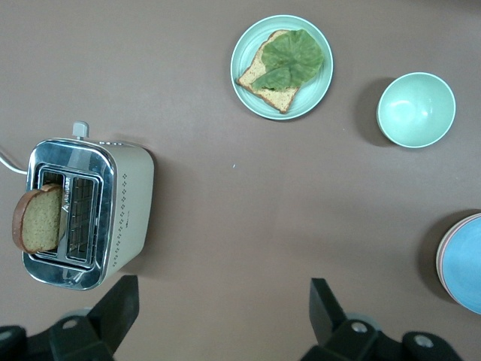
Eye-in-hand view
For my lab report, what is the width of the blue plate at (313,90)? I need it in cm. 20.0 centimeters
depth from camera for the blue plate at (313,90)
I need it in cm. 57.8 centimeters
